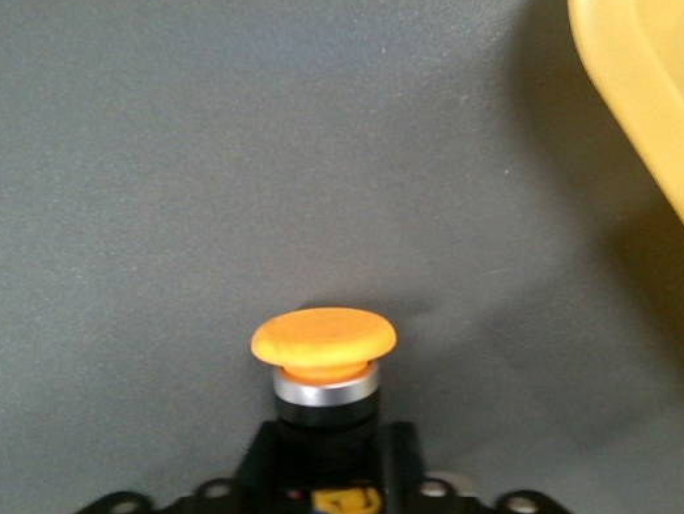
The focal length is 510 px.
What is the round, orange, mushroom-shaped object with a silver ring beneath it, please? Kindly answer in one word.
Button
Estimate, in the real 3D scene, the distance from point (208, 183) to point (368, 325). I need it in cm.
6.2
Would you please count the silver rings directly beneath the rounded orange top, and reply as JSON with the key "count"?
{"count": 1}
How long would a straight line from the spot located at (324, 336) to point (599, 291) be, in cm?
8.7
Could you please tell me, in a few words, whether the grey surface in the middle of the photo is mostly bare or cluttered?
Mostly bare
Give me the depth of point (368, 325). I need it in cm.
13.8
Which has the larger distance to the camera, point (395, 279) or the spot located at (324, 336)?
point (395, 279)
